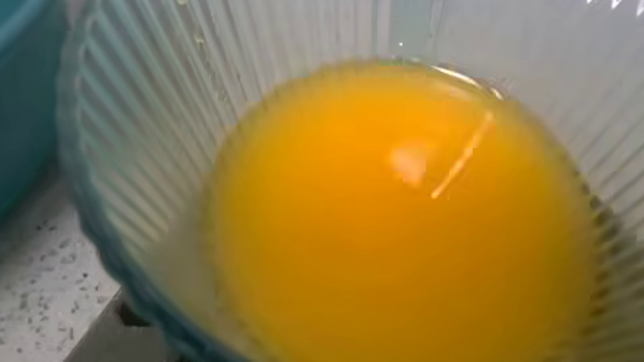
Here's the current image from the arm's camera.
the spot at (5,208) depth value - 8 inches.
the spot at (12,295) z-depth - 8 inches.
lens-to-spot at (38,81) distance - 7 inches.
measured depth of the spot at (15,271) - 8 inches.
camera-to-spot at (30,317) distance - 7 inches.
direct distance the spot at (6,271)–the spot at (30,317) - 1 inch.
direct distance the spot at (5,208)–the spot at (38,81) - 2 inches.
